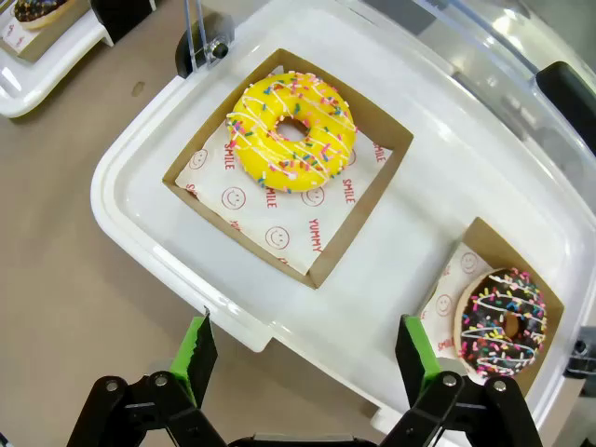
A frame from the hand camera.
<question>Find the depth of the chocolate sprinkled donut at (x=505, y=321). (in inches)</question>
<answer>9.0 in</answer>
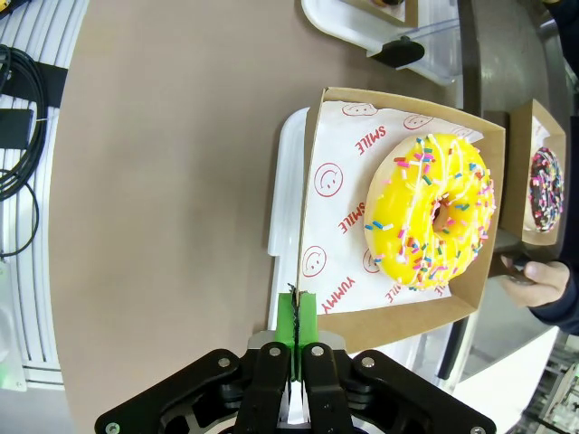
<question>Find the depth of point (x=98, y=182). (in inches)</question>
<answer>11.9 in</answer>
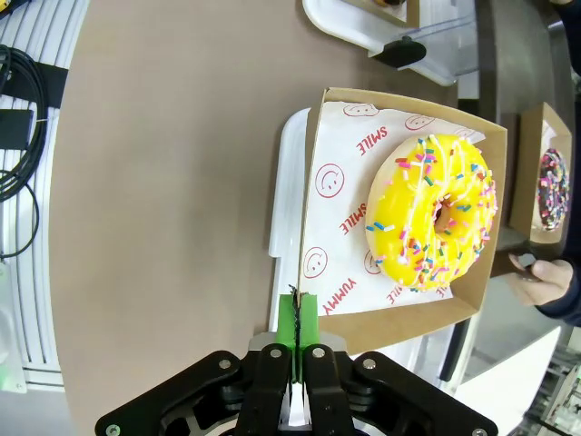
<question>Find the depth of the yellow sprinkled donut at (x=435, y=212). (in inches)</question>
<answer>6.8 in</answer>
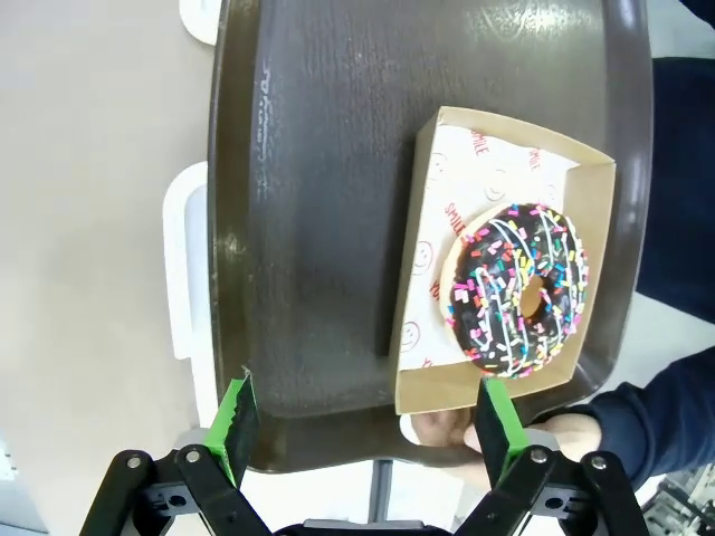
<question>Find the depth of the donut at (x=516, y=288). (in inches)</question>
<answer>7.2 in</answer>
